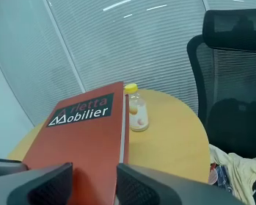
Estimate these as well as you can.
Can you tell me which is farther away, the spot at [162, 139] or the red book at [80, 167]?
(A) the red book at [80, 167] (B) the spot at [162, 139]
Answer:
B
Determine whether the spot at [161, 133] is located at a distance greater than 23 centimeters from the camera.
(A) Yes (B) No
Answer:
A
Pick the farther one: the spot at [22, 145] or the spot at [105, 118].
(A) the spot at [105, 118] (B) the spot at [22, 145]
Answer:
B
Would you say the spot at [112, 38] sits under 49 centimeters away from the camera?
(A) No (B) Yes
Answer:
A
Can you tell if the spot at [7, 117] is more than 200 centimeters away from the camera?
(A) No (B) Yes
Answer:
A
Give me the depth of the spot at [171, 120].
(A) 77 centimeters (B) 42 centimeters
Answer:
B
